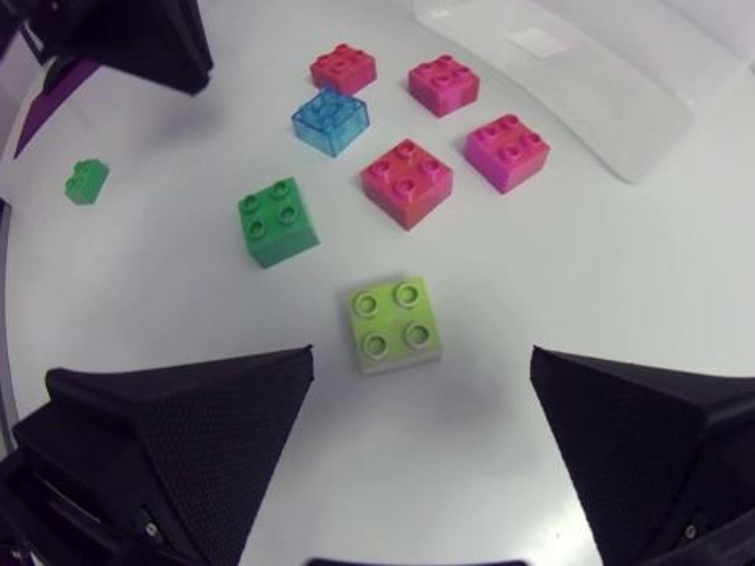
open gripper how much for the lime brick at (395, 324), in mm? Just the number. 31
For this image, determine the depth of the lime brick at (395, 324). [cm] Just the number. 13.4
